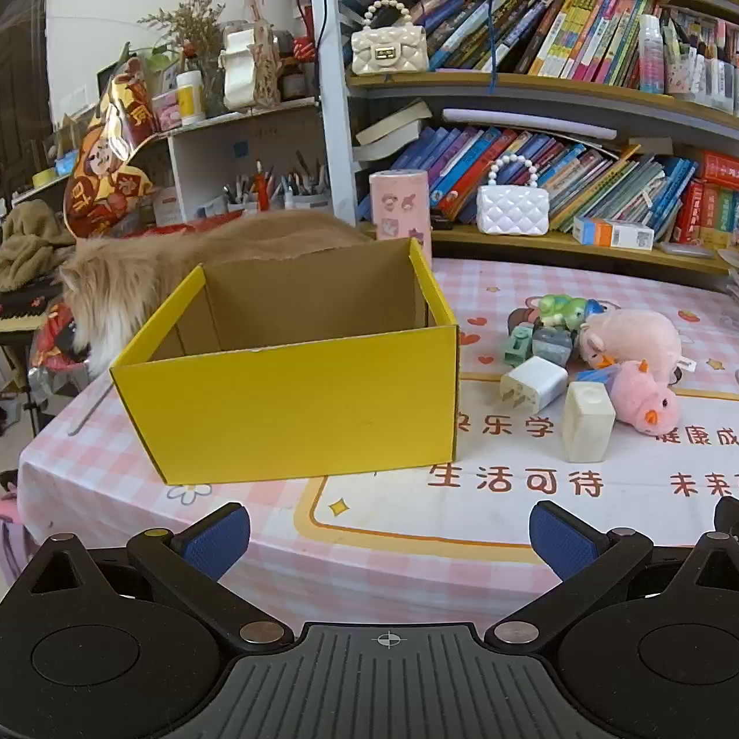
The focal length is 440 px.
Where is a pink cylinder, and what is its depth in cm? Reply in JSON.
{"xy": [400, 209], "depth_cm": 58.0}
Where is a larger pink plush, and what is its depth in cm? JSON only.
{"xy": [635, 337], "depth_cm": 36.0}
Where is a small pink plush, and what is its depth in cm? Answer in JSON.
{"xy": [644, 401], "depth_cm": 31.9}
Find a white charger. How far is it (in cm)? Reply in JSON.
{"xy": [534, 383], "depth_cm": 36.0}
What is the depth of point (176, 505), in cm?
30.3
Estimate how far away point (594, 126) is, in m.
0.575
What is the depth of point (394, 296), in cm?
46.9
